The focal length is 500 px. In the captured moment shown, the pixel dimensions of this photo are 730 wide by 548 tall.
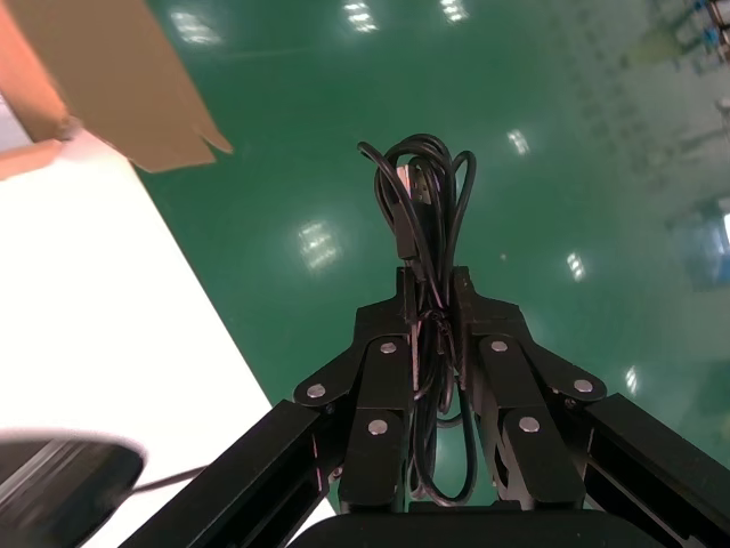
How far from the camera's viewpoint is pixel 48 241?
385 mm

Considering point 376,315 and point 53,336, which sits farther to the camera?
point 53,336

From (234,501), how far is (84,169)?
41.2cm

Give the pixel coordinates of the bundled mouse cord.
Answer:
[424, 188]

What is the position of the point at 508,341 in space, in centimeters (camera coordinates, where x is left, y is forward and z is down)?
(-3.3, 11.3, 1.6)

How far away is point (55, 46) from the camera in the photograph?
43.6 cm

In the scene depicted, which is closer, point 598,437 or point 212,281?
point 598,437

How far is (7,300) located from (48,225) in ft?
0.20

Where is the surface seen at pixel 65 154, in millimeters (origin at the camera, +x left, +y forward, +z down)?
(234, 407, -93)

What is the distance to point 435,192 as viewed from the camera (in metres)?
0.15

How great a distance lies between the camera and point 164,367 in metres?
0.41

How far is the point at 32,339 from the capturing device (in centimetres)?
36.4

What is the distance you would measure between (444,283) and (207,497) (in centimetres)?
9.3

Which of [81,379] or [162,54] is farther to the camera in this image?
[162,54]

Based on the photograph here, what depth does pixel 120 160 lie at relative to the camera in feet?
1.42

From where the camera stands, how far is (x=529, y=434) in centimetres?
8.4

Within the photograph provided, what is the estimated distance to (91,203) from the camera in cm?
41.1

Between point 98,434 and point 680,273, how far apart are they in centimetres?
304.3
